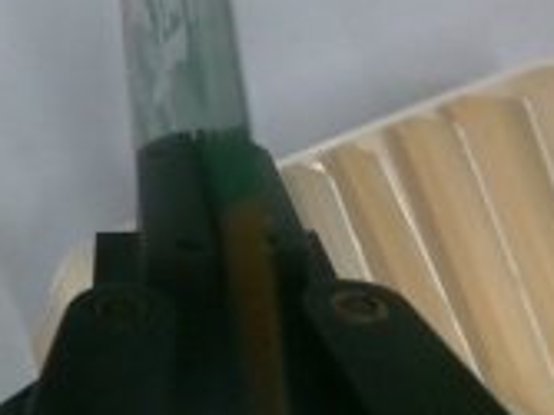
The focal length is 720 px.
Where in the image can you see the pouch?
(174, 1)

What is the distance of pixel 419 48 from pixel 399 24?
13mm

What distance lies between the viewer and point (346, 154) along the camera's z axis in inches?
12.28

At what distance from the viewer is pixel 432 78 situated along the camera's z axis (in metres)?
0.333

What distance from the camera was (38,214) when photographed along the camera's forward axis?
0.319 metres

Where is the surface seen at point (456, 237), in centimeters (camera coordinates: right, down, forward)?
(7.4, 1.2, 32.9)

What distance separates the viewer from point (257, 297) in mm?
86

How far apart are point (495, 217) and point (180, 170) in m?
0.239

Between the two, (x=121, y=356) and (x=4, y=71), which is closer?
(x=121, y=356)

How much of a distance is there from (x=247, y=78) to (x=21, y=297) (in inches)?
5.69

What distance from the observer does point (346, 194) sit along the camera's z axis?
320mm

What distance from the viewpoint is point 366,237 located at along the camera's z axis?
1.072 ft

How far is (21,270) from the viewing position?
322mm

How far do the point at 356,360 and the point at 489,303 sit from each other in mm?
277

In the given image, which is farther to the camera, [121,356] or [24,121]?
[24,121]

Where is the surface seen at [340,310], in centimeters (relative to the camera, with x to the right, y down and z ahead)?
(0.6, 1.0, 7.6)

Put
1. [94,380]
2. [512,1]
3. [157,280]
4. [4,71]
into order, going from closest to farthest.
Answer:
[94,380] < [157,280] < [4,71] < [512,1]

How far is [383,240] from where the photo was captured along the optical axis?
0.327m
